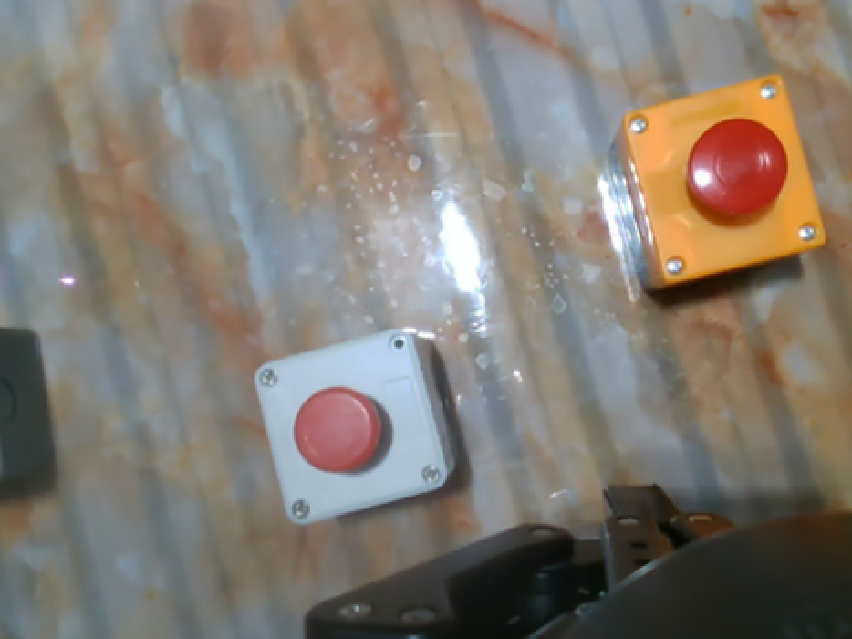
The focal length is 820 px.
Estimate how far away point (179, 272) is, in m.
0.432
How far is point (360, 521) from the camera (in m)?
0.421
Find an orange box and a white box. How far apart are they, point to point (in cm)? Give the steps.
Orange box: pixel (710, 190), depth ≈ 34.1 cm
White box: pixel (382, 366), depth ≈ 35.6 cm
Gap across the image ≈ 15.6 cm
Depth gap = 35.6 − 34.1 = 1.5 cm
Total distance = √(gap across the image² + depth gap²) = √(15.6² + 1.5²) = 15.7 cm
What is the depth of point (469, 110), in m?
0.431
